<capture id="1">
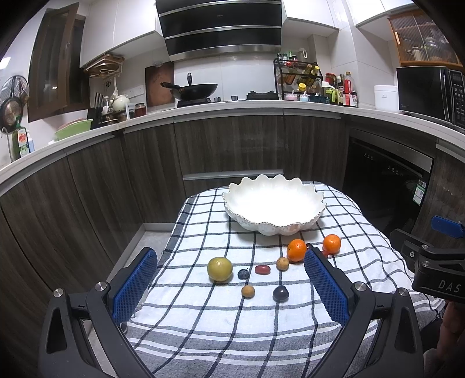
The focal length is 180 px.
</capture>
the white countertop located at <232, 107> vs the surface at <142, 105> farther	The surface at <142, 105>
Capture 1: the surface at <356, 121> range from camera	700 mm
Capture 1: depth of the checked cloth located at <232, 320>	234 mm
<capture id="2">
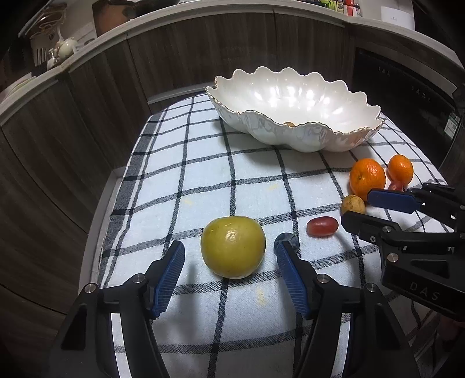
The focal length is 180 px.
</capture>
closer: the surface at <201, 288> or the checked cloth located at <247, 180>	The surface at <201, 288>
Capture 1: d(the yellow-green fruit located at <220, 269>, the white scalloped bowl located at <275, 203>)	312 mm
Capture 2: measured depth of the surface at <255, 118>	164 mm
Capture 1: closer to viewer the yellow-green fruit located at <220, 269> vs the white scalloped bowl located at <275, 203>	The yellow-green fruit
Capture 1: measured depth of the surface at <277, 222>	461 mm
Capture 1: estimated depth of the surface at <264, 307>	251 mm
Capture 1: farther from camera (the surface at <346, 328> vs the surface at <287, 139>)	The surface at <287, 139>
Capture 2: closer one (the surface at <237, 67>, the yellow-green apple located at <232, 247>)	The yellow-green apple located at <232, 247>
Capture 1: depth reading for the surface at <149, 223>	1180 mm
